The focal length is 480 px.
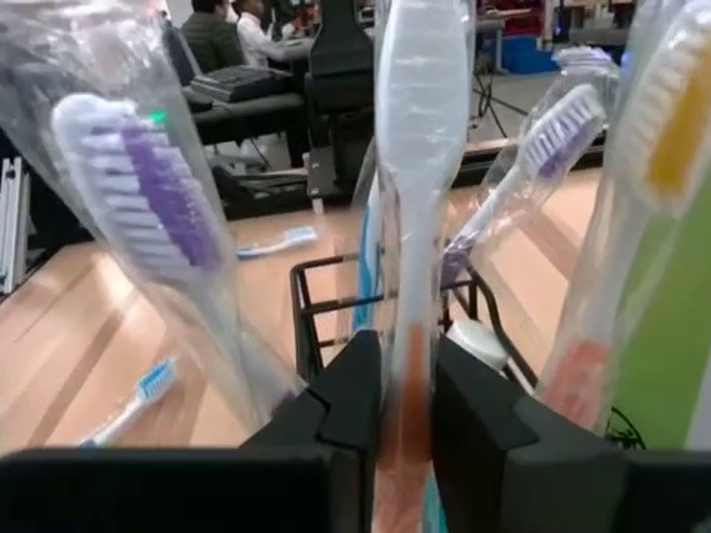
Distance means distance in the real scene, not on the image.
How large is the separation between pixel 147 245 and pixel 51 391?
11.98 inches

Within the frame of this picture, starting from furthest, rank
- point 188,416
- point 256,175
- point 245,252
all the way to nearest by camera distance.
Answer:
point 256,175 > point 245,252 > point 188,416

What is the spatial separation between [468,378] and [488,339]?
0.292 ft

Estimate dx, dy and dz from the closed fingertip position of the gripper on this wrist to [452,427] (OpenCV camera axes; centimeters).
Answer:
(0.6, 0.7, -3.1)

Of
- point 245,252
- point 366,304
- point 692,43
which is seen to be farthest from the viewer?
point 245,252

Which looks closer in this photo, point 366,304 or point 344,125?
point 366,304

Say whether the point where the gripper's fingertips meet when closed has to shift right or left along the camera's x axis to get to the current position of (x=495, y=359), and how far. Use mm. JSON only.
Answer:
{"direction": "right", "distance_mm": 36}

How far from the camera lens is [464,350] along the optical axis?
3.60 inches

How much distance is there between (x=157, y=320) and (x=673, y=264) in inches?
14.13

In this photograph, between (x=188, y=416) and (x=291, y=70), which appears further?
(x=291, y=70)

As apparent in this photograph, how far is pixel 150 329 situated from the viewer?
37.4 cm

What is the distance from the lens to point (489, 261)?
0.402 metres

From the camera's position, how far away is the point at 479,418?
6.6 centimetres

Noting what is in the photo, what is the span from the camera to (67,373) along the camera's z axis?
0.335 metres

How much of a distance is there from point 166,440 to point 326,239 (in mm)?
259

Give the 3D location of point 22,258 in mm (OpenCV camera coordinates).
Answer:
(-342, -8, 489)

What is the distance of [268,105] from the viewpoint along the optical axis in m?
0.912

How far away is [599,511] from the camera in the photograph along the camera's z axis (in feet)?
0.130

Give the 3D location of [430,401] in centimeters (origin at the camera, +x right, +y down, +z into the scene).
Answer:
(1.4, 2.5, 8.8)

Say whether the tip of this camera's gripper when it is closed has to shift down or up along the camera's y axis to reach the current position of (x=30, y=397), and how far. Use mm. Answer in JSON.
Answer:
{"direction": "down", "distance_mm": 69}

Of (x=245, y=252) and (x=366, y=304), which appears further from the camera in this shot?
(x=245, y=252)

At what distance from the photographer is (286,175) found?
26.59 inches

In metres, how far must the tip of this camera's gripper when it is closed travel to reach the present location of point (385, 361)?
0.021

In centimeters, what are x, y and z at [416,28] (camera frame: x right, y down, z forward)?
(1.1, -4.3, 8.6)

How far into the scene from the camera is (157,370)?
296mm

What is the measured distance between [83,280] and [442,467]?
47.9 centimetres

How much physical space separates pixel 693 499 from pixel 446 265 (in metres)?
0.156
